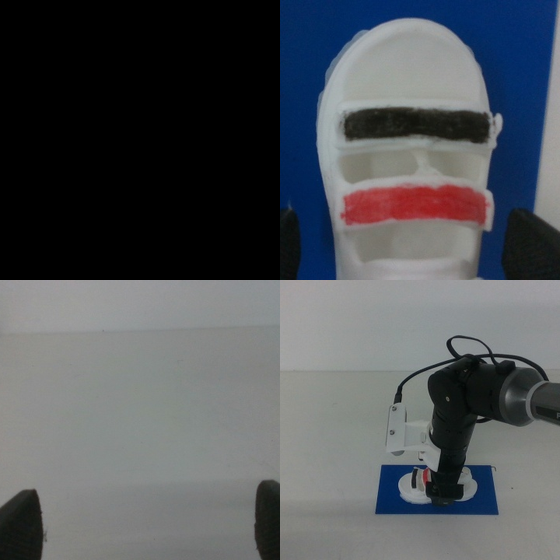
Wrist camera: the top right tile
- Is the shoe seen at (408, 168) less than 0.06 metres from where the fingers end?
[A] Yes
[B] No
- A
